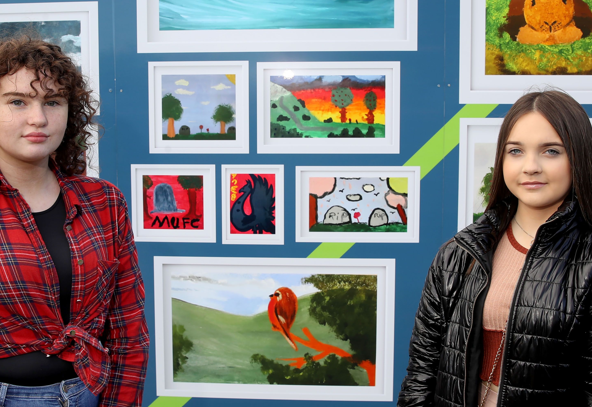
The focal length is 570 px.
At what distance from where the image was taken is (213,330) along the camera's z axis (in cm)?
277

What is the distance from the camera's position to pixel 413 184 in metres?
2.67

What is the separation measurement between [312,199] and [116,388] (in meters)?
1.44

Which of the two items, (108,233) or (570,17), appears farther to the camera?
(570,17)

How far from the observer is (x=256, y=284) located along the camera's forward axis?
108 inches

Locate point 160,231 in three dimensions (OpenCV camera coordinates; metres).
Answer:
(-0.65, 0.13, 2.73)

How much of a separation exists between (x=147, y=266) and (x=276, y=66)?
3.70ft

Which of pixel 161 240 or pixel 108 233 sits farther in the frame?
pixel 161 240

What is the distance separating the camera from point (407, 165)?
2662mm

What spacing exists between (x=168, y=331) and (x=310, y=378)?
2.39 ft

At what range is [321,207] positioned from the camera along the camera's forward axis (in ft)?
8.84

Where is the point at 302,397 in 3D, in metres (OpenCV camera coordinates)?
(0.03, 0.94, 2.75)

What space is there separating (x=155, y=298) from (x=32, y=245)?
1.45 meters

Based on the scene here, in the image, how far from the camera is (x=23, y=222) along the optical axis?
136cm

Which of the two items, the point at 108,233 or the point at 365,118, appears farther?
the point at 365,118

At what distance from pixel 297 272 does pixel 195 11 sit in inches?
51.9

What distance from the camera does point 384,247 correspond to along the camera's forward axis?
2.69 meters

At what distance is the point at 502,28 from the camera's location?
2.63 m

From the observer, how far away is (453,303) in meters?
1.54

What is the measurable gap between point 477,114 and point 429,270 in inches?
47.5

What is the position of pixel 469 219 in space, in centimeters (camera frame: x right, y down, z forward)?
(80, 7, 266)
